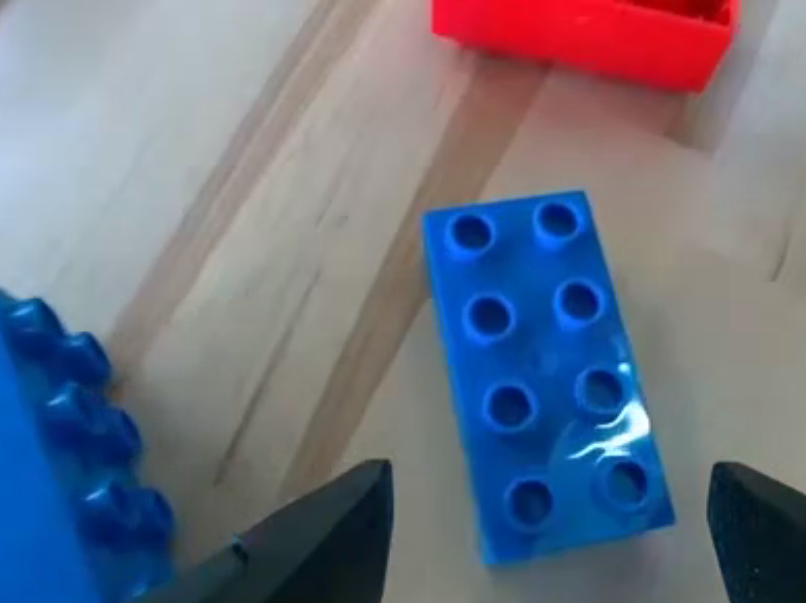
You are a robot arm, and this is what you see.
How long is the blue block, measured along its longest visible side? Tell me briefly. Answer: around 2.4 inches
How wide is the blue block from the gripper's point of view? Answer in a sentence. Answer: I'd put it at 1.2 inches.
